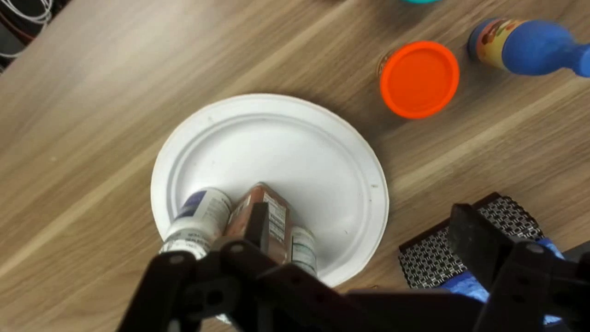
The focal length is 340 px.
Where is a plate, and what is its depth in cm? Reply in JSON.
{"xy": [269, 139], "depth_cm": 30.1}
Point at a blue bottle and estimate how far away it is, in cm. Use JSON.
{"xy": [529, 47], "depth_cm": 20.0}
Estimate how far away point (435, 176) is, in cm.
31.7
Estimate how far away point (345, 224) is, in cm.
33.7
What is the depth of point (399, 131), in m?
0.298
